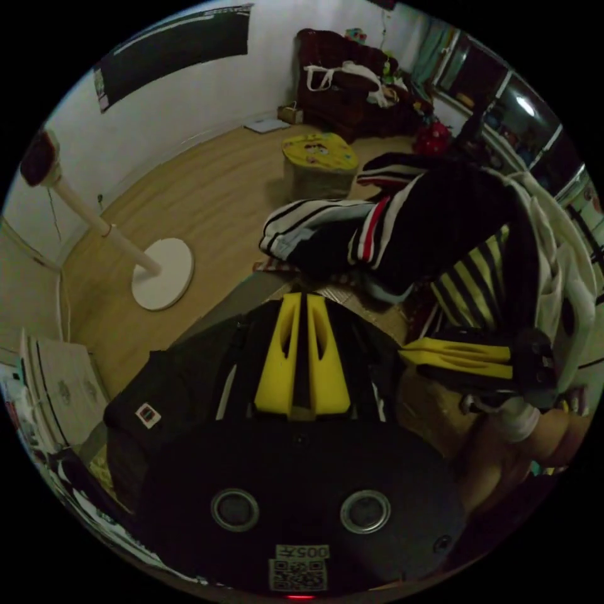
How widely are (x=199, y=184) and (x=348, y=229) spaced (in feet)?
5.590

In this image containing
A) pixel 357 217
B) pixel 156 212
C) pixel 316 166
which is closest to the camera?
pixel 357 217

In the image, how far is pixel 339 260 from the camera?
0.940 ft

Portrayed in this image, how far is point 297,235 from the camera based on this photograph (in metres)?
0.295

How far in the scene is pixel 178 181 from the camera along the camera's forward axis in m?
1.224

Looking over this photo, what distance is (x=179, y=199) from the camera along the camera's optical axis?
1.160 metres

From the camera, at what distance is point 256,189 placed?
3.944 ft

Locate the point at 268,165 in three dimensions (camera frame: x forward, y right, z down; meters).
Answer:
(1.317, -0.328, -1.297)

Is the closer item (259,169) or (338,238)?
(338,238)

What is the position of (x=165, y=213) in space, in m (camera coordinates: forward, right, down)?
(1.111, -1.177, -0.790)

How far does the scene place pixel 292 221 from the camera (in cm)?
29.8

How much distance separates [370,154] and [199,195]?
184.9 cm

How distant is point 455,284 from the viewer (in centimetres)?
23.2

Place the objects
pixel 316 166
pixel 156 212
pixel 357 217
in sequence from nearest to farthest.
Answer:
pixel 357 217 → pixel 316 166 → pixel 156 212

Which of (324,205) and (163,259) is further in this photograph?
(163,259)

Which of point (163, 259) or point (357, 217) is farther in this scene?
point (163, 259)

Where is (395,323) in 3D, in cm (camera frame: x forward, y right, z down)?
(35.4, 19.8, 3.6)

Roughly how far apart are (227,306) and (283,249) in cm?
14.7

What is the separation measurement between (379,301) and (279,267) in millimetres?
218

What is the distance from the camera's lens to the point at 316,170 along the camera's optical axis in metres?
0.778

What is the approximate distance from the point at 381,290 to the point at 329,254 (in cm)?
12.0

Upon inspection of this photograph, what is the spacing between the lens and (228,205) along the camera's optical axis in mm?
1143

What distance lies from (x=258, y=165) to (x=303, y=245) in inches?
64.57
